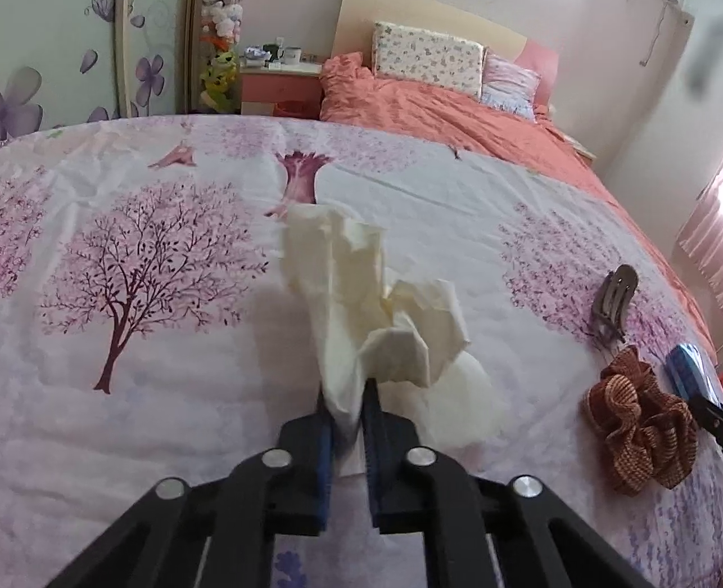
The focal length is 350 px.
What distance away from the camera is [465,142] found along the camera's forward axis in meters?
1.13

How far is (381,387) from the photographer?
0.12 m

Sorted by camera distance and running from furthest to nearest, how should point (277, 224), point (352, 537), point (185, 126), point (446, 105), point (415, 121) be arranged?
point (446, 105) → point (415, 121) → point (185, 126) → point (277, 224) → point (352, 537)

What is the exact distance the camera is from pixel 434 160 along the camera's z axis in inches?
11.98

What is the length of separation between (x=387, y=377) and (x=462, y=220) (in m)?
0.16

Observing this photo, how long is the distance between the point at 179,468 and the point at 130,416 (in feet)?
0.09

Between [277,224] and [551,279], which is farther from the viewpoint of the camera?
[551,279]

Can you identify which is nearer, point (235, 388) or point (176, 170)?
point (235, 388)

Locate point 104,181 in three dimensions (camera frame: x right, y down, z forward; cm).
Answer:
(-18.4, -8.4, 18.9)

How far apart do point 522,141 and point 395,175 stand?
149.3cm

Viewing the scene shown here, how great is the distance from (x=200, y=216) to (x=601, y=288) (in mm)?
291

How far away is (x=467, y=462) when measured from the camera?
0.400 ft

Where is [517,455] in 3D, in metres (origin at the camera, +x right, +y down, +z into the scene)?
(0.069, 0.069, 0.128)

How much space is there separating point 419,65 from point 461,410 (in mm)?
1916

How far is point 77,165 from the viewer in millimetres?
198

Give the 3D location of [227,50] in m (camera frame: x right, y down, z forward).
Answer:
(-0.708, -1.337, 1.434)

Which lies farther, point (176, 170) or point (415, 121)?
point (415, 121)

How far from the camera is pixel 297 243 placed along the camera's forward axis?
0.13 meters

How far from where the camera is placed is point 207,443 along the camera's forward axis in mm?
106

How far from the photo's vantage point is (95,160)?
0.21 m

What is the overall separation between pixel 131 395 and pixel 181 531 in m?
0.08

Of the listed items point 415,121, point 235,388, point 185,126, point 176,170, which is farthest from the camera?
point 415,121

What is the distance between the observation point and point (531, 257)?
9.18 inches
